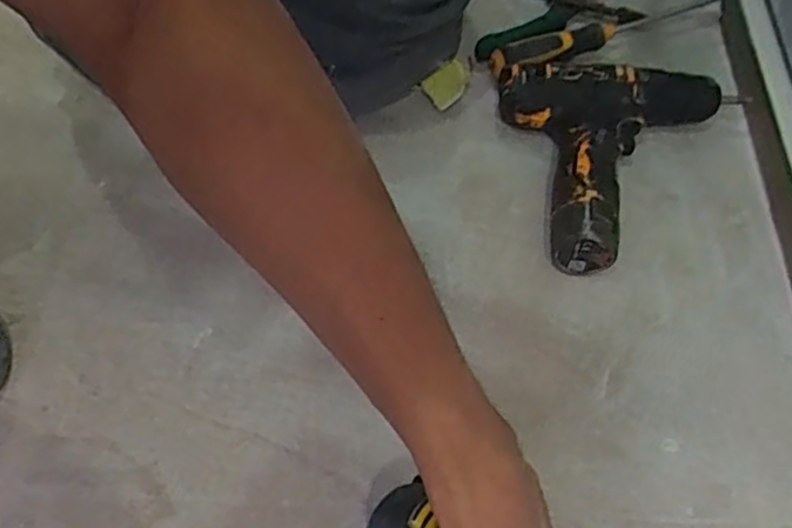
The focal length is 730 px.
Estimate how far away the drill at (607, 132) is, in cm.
57.6
